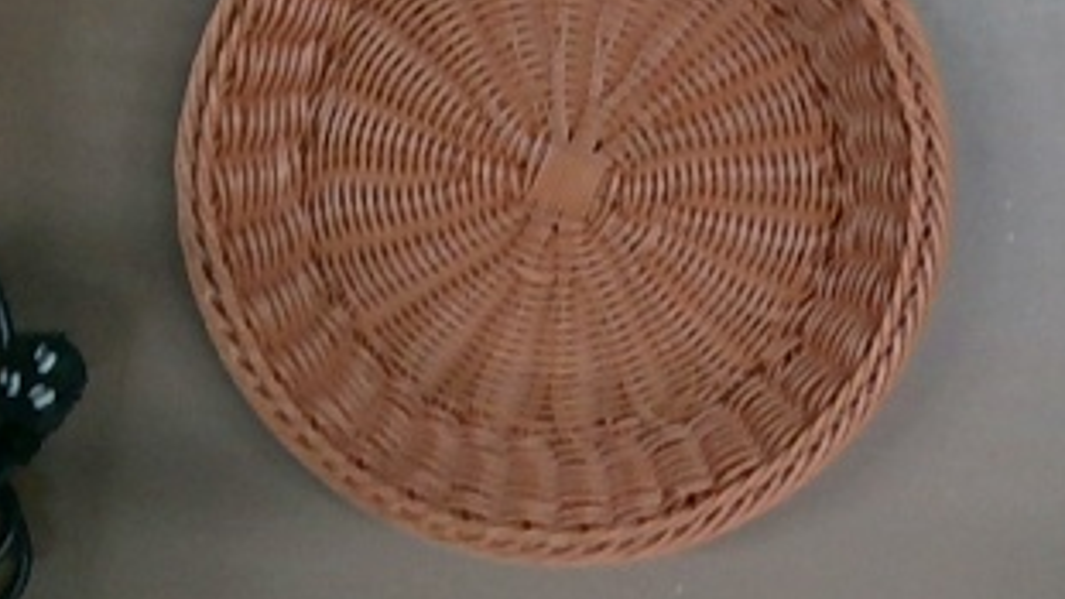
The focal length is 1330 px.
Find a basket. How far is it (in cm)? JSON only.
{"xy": [563, 128], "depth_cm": 53.8}
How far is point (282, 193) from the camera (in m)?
0.530
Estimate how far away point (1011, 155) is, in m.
0.557
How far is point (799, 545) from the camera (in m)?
0.578
